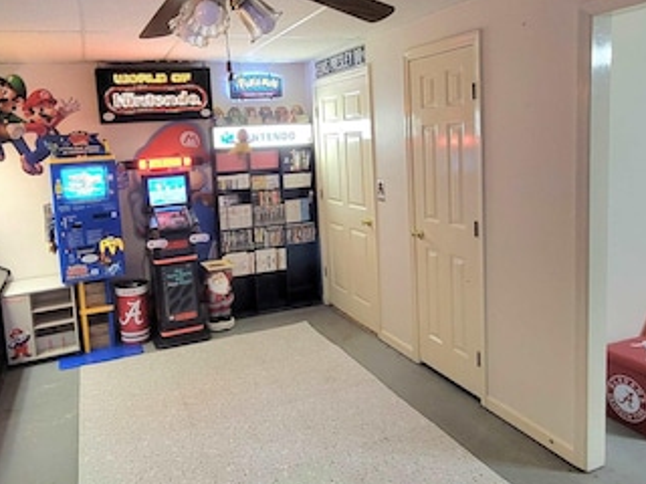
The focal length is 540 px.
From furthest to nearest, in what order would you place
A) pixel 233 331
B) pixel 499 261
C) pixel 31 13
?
pixel 233 331, pixel 499 261, pixel 31 13

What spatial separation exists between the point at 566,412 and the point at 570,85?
160 centimetres

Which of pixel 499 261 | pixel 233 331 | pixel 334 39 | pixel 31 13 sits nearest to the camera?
pixel 31 13

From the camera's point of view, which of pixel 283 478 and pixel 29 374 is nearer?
pixel 283 478

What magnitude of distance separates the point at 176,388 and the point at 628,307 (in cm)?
289

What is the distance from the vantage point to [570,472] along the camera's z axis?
2790 mm

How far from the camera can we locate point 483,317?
10.8 ft

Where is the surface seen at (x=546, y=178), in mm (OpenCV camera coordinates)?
(1090, -330, 2700)

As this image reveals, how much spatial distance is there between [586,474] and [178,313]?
3038 mm

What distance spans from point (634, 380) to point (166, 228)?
3.36 metres

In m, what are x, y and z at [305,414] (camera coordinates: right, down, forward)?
(-0.12, 1.01, 3.31)

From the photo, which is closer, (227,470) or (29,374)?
(227,470)

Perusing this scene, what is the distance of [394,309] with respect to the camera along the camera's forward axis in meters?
4.27

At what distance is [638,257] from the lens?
3300 mm

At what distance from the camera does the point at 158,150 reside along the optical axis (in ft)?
15.3

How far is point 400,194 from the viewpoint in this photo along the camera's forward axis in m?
3.94

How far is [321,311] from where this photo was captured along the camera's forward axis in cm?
516

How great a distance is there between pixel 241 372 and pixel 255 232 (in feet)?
5.17

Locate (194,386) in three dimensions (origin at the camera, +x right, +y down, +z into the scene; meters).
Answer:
(-0.89, 0.96, 3.71)

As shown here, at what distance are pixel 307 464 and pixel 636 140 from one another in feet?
8.33

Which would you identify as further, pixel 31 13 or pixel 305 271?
pixel 305 271

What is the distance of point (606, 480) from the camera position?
107 inches

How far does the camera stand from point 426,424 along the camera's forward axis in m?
3.21
